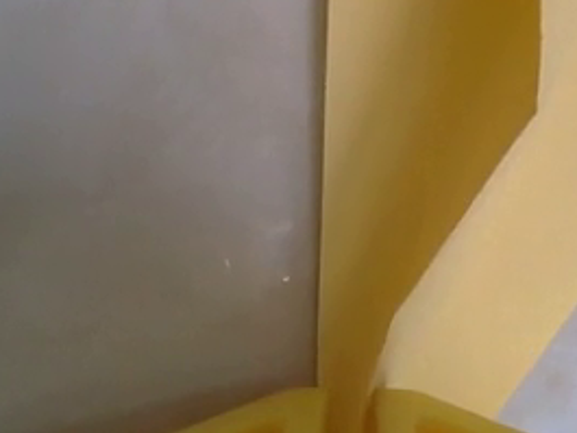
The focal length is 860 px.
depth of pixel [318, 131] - 90 mm
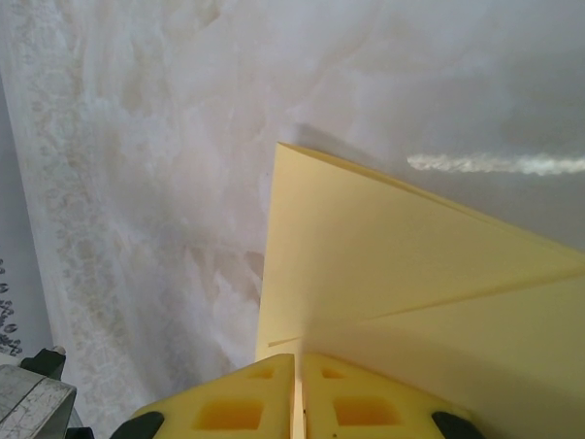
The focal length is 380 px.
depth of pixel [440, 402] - 65 mm
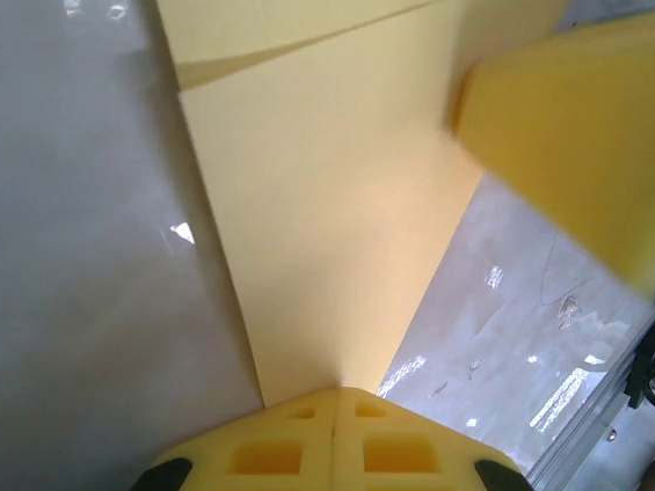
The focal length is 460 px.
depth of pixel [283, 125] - 62 mm
